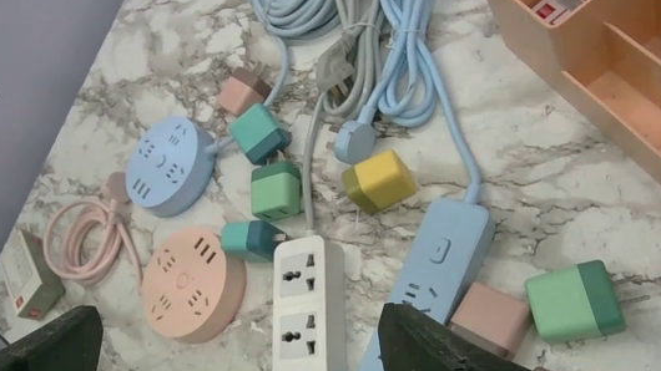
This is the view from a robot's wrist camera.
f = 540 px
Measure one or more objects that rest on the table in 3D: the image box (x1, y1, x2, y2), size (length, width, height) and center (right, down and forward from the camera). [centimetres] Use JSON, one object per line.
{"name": "yellow cube", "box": [342, 151, 417, 213], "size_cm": [4.6, 2.6, 4.2], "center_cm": [4.1, 0.0, 43.5]}
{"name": "teal plug adapter", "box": [221, 220, 288, 263], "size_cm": [4.6, 2.8, 4.2], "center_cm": [-6.6, 5.3, 47.4]}
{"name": "green cube", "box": [251, 161, 302, 222], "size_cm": [4.5, 4.3, 2.7], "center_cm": [-4.7, 0.8, 49.4]}
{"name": "pink round power socket", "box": [142, 227, 246, 344], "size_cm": [10.5, 10.2, 3.0], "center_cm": [-12.5, 9.8, 49.6]}
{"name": "green cube", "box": [229, 103, 291, 166], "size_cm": [4.2, 4.1, 3.9], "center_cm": [-6.3, -4.4, 52.2]}

